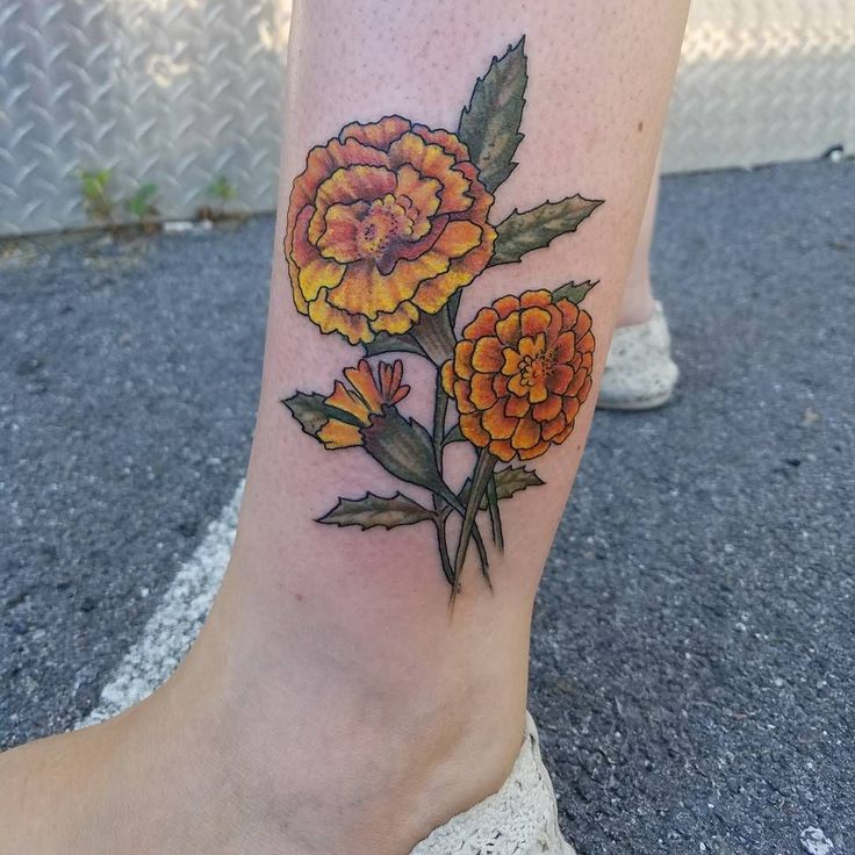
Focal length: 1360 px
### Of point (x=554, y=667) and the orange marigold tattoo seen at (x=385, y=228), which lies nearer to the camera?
The orange marigold tattoo seen at (x=385, y=228) is closest.

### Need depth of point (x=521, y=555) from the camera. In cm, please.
Maybe 39.0 centimetres.

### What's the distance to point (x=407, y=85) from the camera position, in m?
0.353 metres.

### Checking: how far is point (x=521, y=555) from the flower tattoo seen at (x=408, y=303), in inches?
Just about 3.2 inches.

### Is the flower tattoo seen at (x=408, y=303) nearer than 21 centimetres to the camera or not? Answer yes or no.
No.

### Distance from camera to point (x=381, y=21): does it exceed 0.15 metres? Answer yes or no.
Yes.

